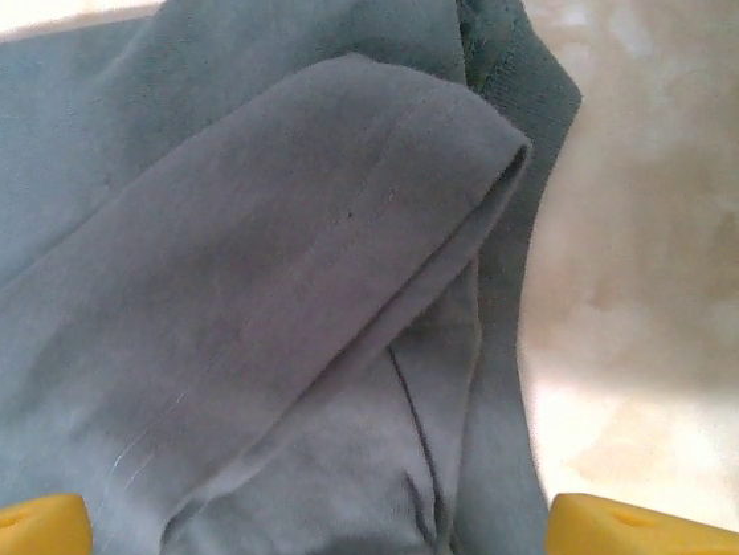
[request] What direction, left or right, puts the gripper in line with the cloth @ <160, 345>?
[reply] Left, judging by the image.
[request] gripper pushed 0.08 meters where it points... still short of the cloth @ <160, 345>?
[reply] No.
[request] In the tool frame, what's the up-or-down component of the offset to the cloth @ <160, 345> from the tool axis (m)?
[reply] Move 0.005 meters up.
